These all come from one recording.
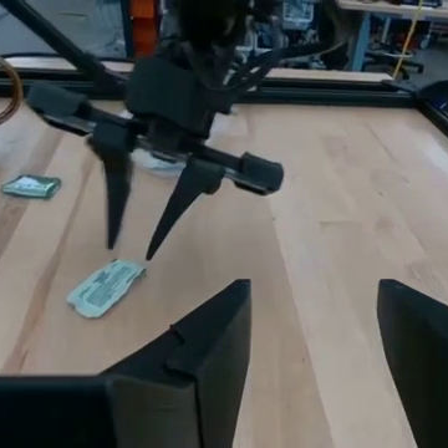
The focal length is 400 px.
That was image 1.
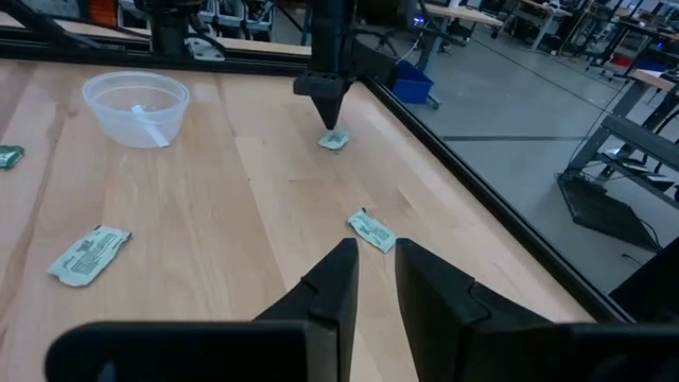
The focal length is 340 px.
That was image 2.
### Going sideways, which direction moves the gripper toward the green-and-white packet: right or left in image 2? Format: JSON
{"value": "left"}

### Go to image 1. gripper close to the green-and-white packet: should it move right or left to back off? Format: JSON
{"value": "right"}

